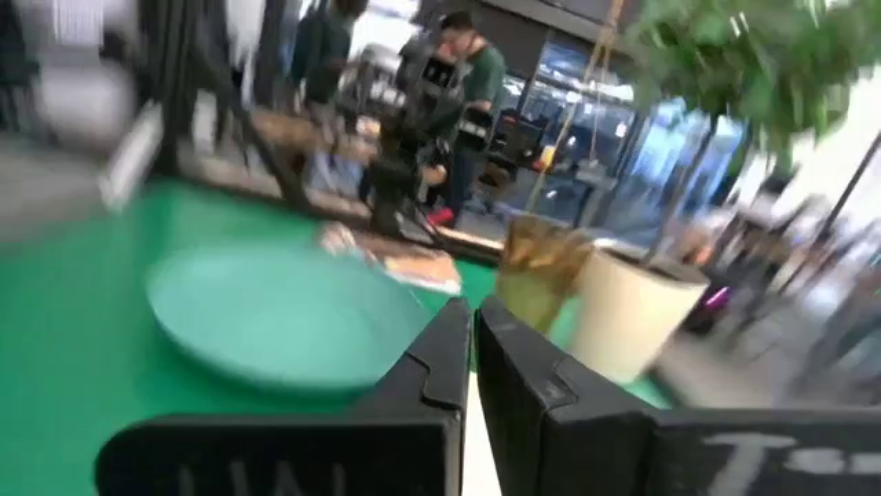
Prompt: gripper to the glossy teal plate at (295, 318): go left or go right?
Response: left

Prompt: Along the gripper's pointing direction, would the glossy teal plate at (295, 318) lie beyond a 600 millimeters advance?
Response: no

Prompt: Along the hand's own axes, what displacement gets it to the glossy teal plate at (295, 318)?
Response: 166 millimeters to the left; 182 millimeters down; 323 millimeters forward

